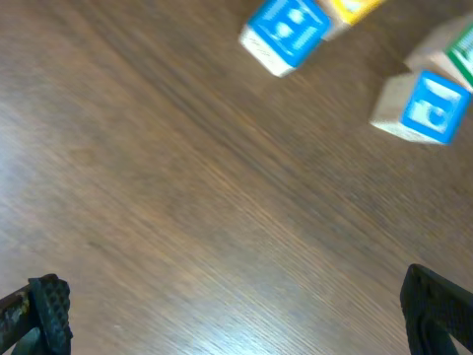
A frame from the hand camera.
So is the blue-topped block near (423, 102) left of the fingers, or right of them? Use a full sentence.
Answer: To grasp the blue-topped block near (423, 102), the jaws have to slide right.
How far is it, along the gripper's heading, from the fingertips to the blue-topped block near (423, 102)? Use a full sentence.
Answer: The forward distance from the fingertips along the gripper's axis to the blue-topped block near (423, 102) is 0.096 m.
Homework: in the wrist camera image, how far above or below the gripper axis is the blue-topped block near (423, 102)? Use a full sentence.
Answer: To line the gripper up with the blue-topped block near (423, 102) in its own frame, it must move 0.035 m up.
